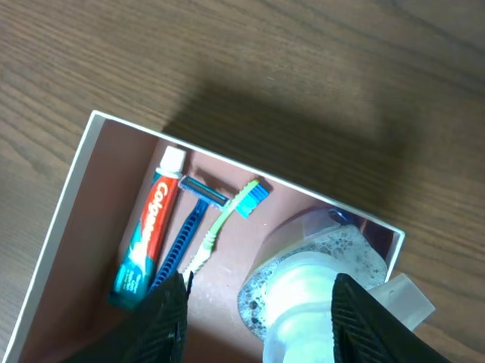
- What lateral correction lines the TCP up with the razor seen at [186, 227]? Report lengths in inches. Count right as positive.
= -2.4
- What lateral correction lines the TCP up with the toothbrush seen at [213, 234]? Report lengths in inches. Count right as positive.
= -1.5
- What lateral correction lines the TCP up with the container seen at [104, 192]? Report lengths in inches. Use signs: + is right.
= -4.3
- how far ahead along the gripper direction is the container seen at [104, 192]
Report lengths in inches.
= 5.2
- Robot self-check: advance 4 inches in gripper direction; still short of the toothbrush seen at [213, 234]? Reply YES or NO.
= YES
